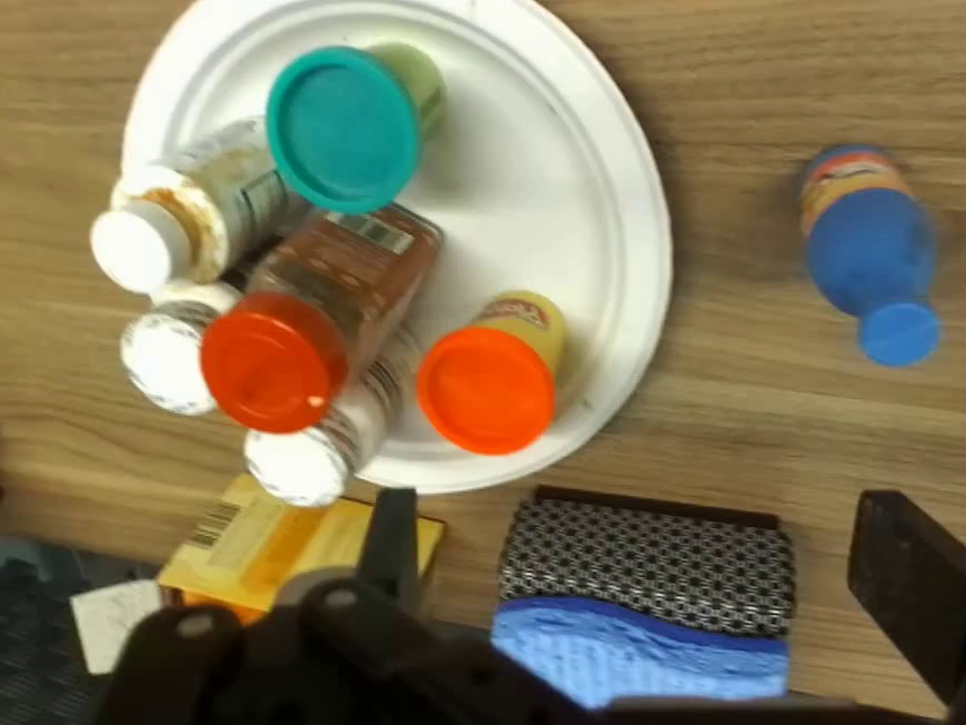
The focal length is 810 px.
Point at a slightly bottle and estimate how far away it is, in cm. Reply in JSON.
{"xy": [200, 201], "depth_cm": 25.7}
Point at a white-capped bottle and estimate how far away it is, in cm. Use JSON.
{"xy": [161, 340], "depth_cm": 28.0}
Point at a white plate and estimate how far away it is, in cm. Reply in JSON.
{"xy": [537, 185], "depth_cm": 30.4}
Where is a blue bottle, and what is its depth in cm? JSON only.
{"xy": [867, 229], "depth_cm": 21.4}
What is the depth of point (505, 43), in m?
0.264
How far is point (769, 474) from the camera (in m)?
0.346
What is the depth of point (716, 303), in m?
0.311
